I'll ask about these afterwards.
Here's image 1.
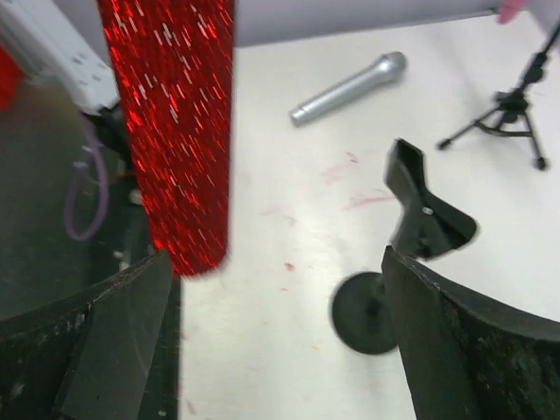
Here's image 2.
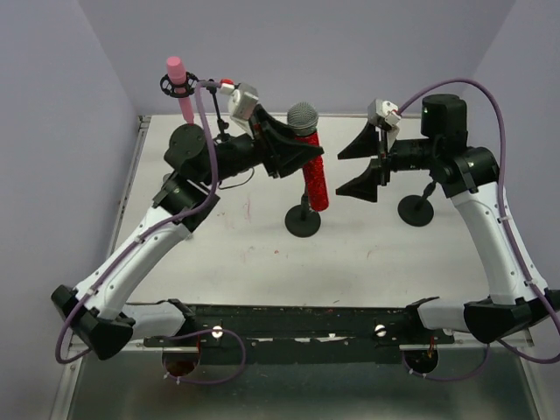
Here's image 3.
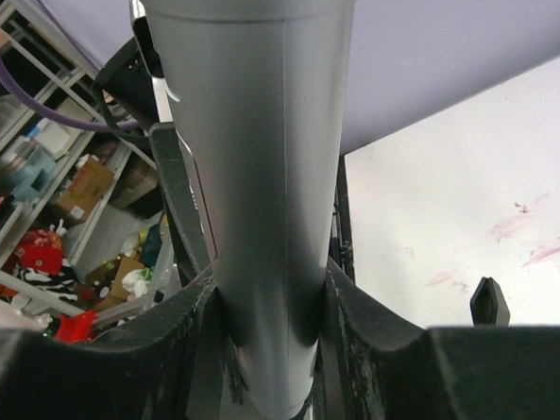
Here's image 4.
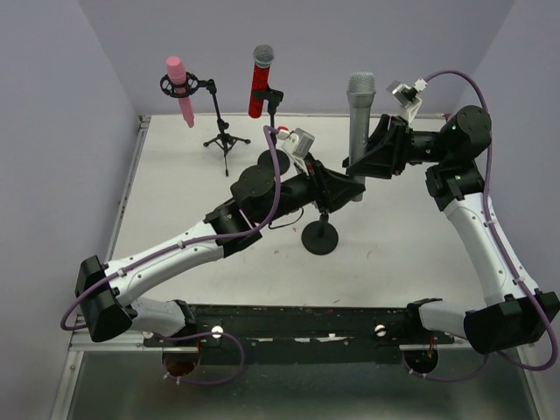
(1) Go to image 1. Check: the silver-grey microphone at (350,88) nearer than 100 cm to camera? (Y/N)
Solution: Y
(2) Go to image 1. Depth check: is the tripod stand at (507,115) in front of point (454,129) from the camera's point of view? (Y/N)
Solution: Y
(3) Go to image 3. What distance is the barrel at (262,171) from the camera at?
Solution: 7.3 cm
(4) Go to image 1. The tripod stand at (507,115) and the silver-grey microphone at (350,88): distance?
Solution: 25.3 cm
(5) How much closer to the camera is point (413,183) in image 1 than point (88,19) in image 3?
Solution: 48.6 cm
